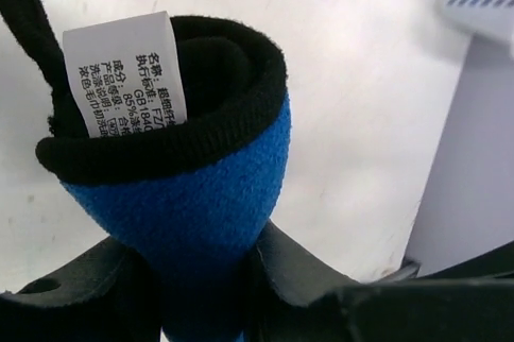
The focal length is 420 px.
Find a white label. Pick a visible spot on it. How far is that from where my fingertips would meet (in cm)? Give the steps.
Where the fingertips would meet: at (204, 197), depth ≈ 14.8 cm
White label: at (120, 62), depth ≈ 8.2 cm
Forward = object depth - fingertip depth = 8.2 - 14.8 = -6.6 cm
Right of the fingertips ≈ -1.3 cm
Down from the fingertips ≈ -3.8 cm
Straight-line distance = √(forward² + right² + down²) = √((-6.6)² + (-1.3)² + (-3.8)²) = 7.7 cm
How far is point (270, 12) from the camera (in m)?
0.329
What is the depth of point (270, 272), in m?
0.078
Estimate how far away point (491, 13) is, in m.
0.451
